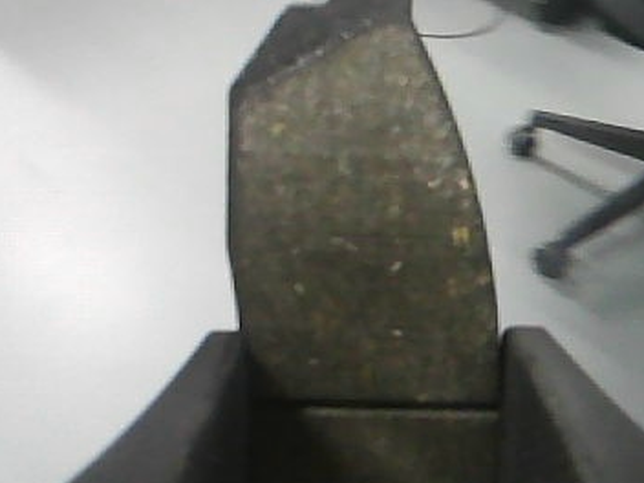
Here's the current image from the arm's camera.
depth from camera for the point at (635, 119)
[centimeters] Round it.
approximately 195 centimeters
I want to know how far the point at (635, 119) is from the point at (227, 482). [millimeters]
approximately 1996 millimeters
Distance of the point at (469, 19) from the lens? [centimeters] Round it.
approximately 223 centimeters
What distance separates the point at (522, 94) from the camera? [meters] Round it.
approximately 2.00 meters
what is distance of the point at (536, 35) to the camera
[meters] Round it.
approximately 2.19 meters
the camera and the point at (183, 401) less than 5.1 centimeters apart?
no
